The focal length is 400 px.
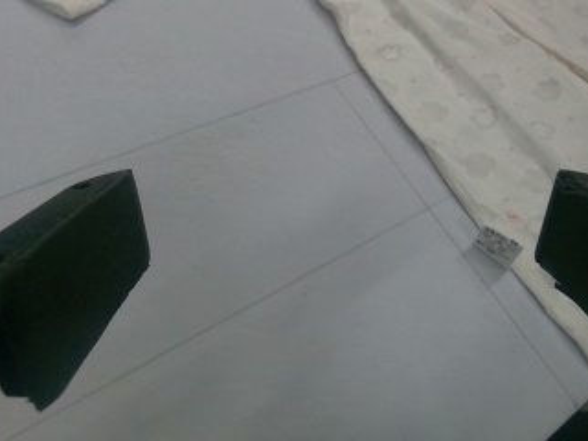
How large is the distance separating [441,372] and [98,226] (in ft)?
0.48

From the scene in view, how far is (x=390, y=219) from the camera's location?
0.19m

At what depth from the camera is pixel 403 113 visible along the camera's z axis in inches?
8.62

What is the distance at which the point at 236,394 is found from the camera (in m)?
0.15

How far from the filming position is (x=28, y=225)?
66 millimetres

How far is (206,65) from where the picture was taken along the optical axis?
0.731ft

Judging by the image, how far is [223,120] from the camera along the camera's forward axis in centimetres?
20.8

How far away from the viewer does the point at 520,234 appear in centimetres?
19.3

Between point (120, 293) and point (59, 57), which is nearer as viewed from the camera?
point (120, 293)

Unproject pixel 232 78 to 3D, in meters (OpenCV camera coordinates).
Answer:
(-0.034, -0.078, 0.221)

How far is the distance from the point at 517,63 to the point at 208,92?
0.632 feet

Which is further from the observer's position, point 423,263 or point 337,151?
point 337,151

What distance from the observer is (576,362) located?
17.1 centimetres

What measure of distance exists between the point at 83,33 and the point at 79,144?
0.07m

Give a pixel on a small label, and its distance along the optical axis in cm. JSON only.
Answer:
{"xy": [497, 247], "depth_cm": 17.9}

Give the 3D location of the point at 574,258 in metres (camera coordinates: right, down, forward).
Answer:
(0.054, 0.007, 0.074)

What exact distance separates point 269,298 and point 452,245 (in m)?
0.09

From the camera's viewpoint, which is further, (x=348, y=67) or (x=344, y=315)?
(x=348, y=67)
